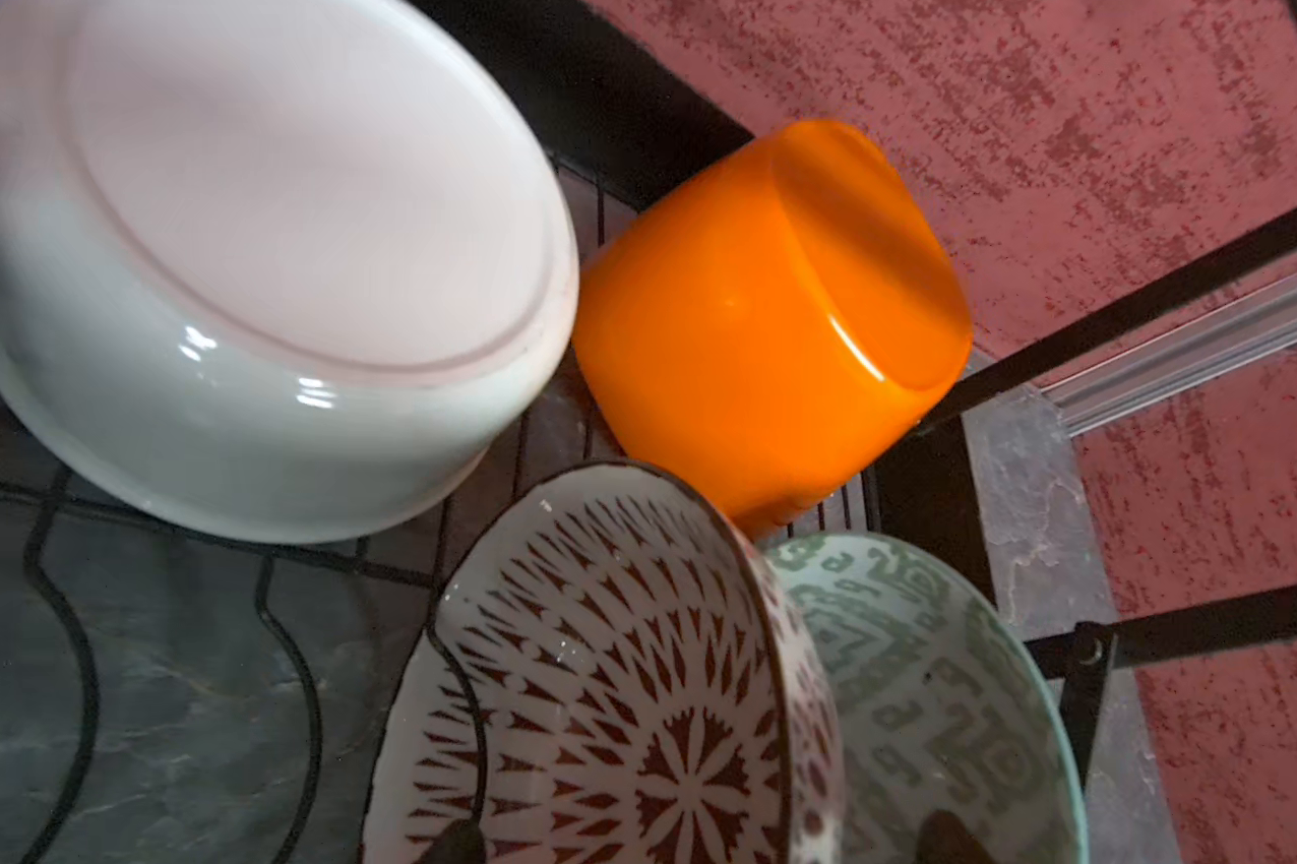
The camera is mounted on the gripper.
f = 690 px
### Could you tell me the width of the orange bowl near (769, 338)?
11.8 cm

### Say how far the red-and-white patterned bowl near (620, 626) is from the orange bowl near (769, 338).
8.0 cm

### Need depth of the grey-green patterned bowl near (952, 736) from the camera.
17.9 cm

